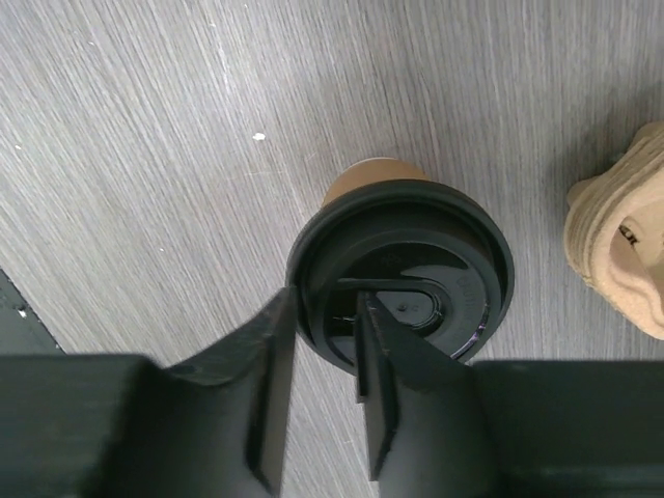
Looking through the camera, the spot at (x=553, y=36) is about 197 millimetres away.
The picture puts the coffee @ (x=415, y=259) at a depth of 137 millimetres.
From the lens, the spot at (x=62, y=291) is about 268 millimetres away.
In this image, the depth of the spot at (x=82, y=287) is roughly 267 millimetres.
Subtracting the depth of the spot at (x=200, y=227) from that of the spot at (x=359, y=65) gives -42 millimetres.
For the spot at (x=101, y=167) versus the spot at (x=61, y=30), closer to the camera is the spot at (x=61, y=30).
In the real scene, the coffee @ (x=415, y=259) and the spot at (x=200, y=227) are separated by 155 millimetres, point to point.
